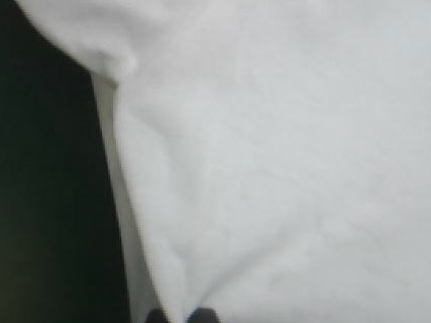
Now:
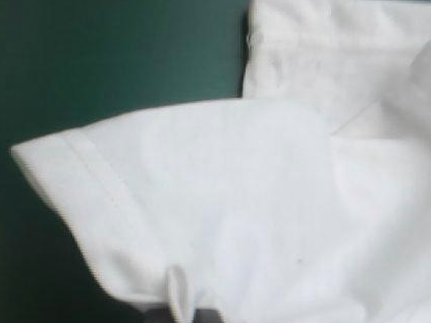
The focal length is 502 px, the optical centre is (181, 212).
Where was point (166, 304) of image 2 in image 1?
moved
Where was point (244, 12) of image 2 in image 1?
out of view
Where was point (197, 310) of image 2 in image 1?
moved
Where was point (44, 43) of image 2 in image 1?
out of view
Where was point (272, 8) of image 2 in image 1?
out of view
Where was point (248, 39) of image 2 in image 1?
out of view
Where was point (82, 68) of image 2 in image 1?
out of view
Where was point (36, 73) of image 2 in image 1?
out of view
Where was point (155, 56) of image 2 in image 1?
out of view
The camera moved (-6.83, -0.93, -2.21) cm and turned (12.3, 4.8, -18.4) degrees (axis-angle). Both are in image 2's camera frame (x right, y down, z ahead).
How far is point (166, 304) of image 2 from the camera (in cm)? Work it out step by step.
In image 1: it moved, so can't triangulate
Depth ≈ 12.8 cm
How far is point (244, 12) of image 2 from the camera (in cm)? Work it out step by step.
In image 1: out of view, so can't triangulate
Depth ≈ 21.0 cm
